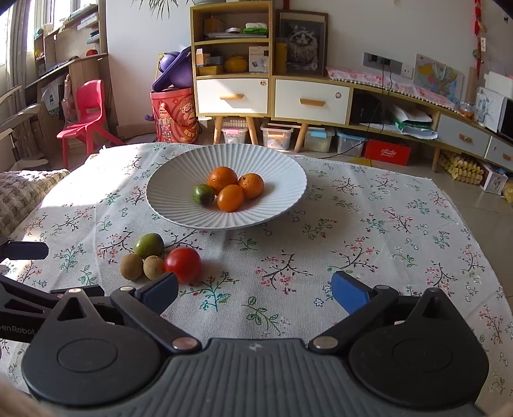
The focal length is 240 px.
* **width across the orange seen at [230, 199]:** 1.4 in.
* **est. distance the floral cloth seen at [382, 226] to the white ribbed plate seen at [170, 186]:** 11.7 in.
